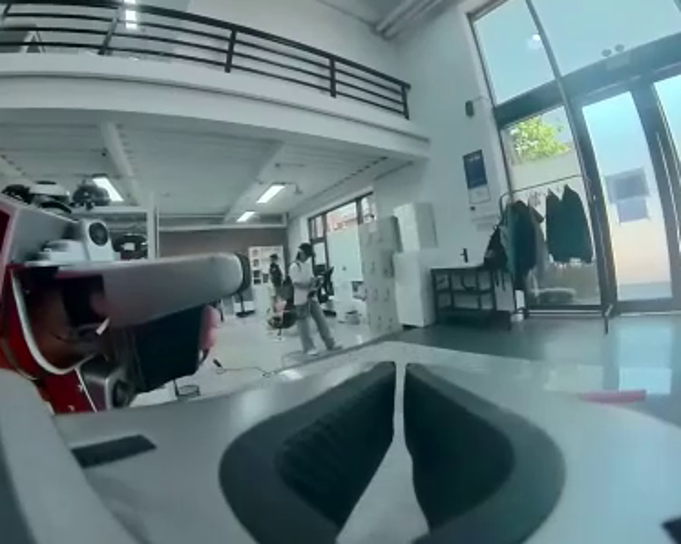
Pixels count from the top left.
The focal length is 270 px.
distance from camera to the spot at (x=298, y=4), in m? Maybe 2.803 m.
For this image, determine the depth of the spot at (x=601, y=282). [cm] Somewhere near 209.0 cm.
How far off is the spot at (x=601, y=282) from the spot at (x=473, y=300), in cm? Close to 150.1 cm.
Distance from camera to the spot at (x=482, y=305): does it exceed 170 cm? yes
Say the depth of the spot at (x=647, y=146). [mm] Close to 1479 mm.
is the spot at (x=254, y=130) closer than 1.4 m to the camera no
